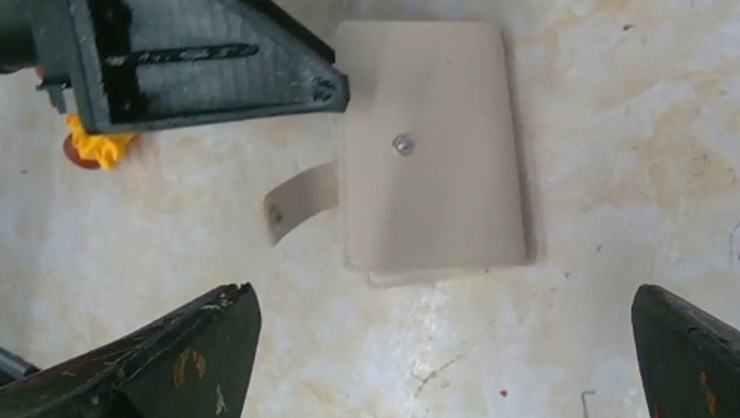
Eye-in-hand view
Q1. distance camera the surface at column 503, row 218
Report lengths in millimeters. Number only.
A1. 268

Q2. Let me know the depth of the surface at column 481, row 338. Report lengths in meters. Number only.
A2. 0.290

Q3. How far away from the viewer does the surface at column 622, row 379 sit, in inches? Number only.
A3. 9.9

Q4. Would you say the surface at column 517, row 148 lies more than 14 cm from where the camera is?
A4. yes

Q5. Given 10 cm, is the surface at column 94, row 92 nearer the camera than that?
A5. no

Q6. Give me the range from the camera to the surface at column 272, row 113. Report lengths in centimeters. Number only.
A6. 23.8

